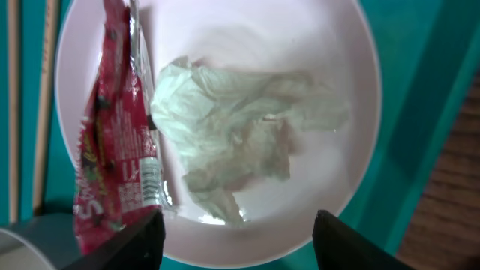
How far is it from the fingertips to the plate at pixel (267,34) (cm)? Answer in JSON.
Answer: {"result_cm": 9.5}
